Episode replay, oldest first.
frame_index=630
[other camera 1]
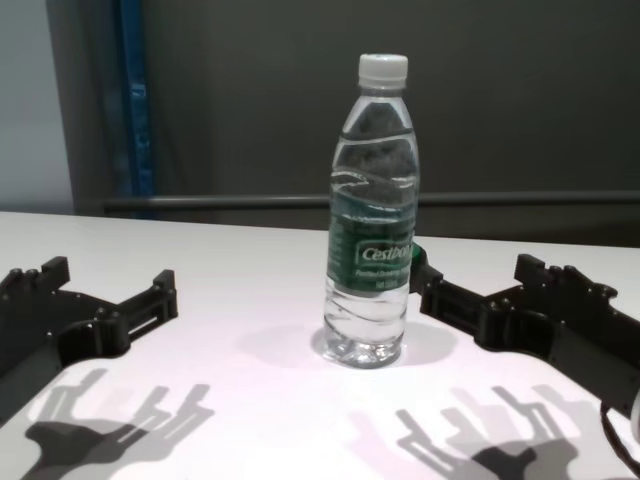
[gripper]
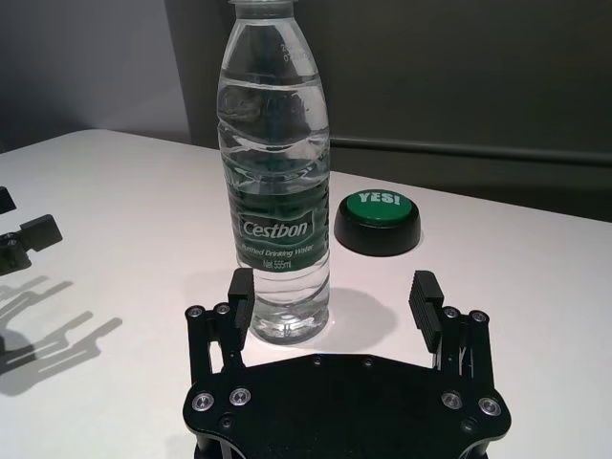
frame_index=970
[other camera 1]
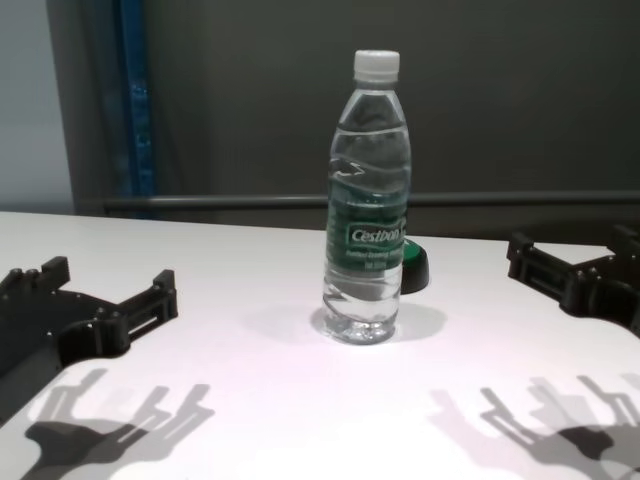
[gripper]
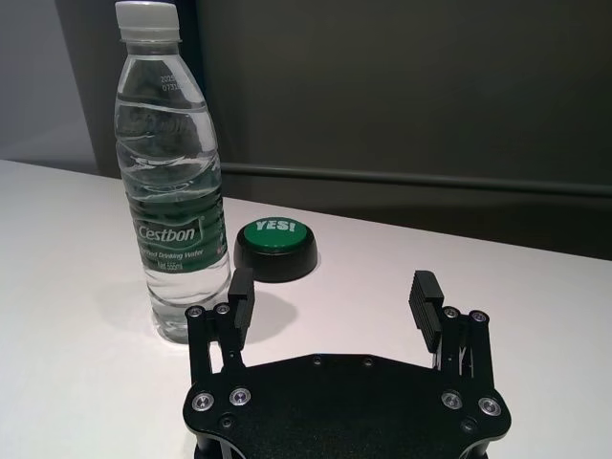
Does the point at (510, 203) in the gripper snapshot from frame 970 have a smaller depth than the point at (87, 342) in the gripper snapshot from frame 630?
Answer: no
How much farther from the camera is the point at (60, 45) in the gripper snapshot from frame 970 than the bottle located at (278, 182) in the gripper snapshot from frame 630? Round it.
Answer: 36 cm
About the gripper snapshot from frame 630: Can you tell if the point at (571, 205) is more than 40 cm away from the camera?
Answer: yes
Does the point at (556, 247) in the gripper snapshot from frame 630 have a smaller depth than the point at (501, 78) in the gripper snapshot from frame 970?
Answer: yes
